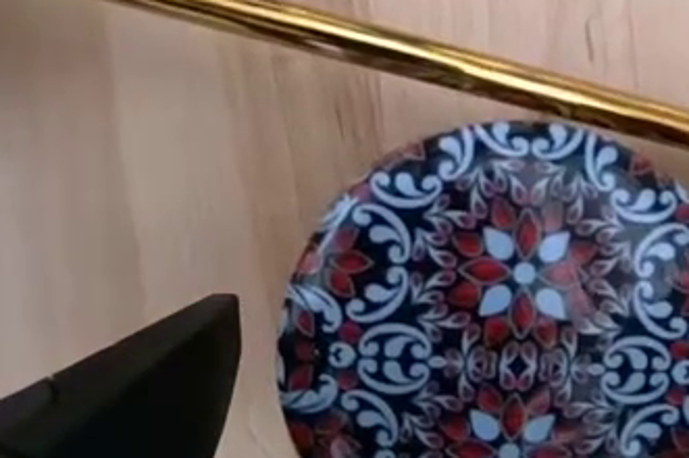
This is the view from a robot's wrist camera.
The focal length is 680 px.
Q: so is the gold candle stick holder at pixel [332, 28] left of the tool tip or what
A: Yep
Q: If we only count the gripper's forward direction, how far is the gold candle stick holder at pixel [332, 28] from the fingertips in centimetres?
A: 0.6
